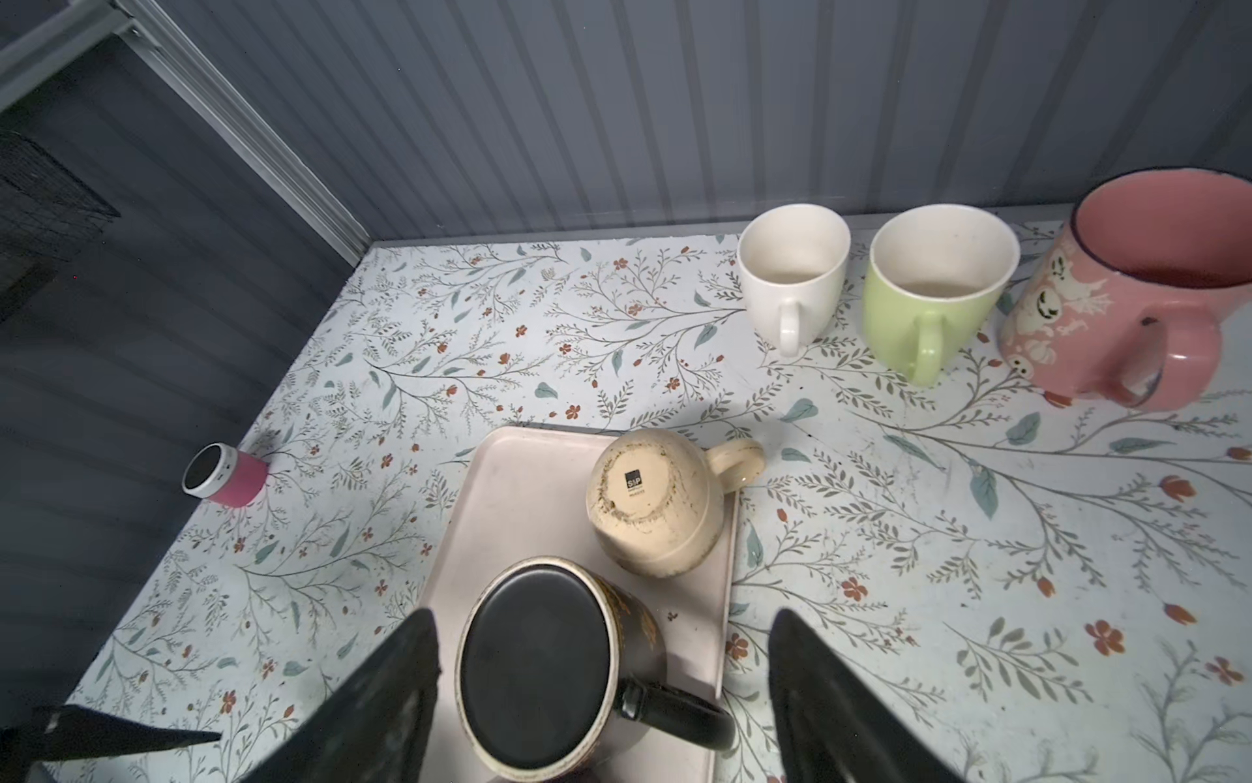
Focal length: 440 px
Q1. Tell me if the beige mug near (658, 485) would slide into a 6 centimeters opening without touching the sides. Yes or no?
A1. no

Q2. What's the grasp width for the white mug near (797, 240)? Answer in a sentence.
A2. For the white mug near (797, 240), the width is 8.0 centimeters.

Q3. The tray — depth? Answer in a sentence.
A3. In camera coordinates, the tray has a depth of 41.7 centimeters.

